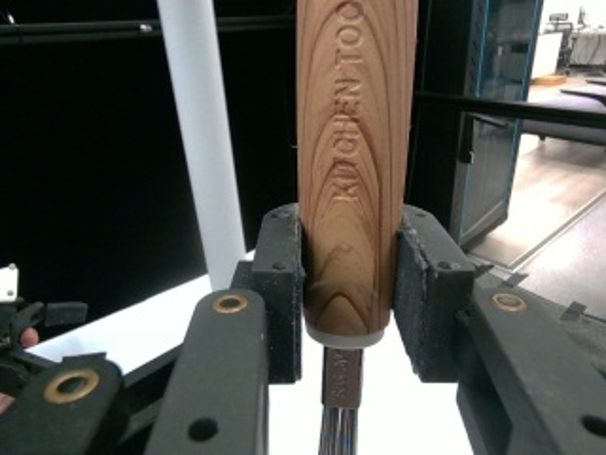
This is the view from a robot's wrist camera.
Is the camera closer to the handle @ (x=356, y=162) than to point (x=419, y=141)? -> Yes
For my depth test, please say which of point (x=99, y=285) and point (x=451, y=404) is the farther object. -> Point (x=99, y=285)
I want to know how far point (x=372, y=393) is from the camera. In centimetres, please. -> 42.6 centimeters
